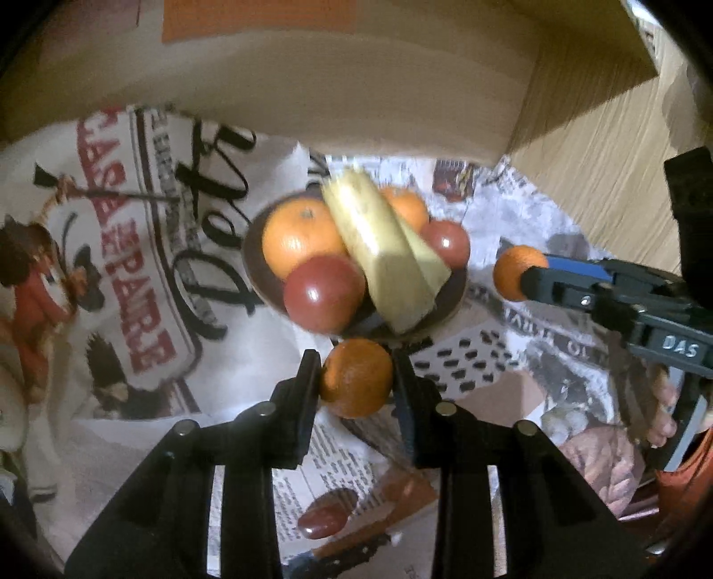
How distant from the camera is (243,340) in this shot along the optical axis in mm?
172

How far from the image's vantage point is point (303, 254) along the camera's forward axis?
0.173 meters

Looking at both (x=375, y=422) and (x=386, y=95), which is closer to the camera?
(x=375, y=422)

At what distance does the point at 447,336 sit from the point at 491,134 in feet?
1.216

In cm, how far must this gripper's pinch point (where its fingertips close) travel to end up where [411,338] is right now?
5.7

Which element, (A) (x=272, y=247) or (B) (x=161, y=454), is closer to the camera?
(B) (x=161, y=454)

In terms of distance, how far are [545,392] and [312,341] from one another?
0.185 metres

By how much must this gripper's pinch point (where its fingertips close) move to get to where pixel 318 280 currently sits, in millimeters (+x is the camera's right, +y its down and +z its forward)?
(-19, -38, 10)

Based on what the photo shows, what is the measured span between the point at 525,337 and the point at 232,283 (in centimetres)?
25.3

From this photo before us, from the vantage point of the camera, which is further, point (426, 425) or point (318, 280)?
point (318, 280)

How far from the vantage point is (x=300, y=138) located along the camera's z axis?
11.39 inches

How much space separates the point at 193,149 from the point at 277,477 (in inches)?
9.15

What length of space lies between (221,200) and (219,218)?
0.017 meters

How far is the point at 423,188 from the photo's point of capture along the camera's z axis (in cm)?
37.5

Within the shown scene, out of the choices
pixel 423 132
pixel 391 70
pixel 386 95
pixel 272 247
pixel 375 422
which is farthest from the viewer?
pixel 423 132

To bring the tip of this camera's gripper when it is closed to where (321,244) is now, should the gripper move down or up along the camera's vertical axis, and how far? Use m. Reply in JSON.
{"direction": "up", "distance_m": 0.062}

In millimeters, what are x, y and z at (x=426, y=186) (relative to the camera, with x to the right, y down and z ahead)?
(104, -148, 378)

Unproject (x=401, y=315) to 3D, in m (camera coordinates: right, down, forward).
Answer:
(0.027, 0.017, 0.162)

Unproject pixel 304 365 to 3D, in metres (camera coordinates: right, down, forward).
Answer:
(-0.021, 0.031, 0.104)

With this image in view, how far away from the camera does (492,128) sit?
0.356 m

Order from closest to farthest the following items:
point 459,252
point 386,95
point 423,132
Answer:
1. point 459,252
2. point 386,95
3. point 423,132

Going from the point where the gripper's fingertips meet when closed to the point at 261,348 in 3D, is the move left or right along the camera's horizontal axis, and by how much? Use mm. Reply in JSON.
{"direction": "left", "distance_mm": 63}

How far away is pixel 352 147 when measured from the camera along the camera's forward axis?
0.323 meters

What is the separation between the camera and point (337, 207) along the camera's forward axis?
0.160 metres

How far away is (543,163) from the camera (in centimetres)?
33.2

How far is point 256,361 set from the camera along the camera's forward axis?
16.4 cm

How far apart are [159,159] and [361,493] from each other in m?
0.257
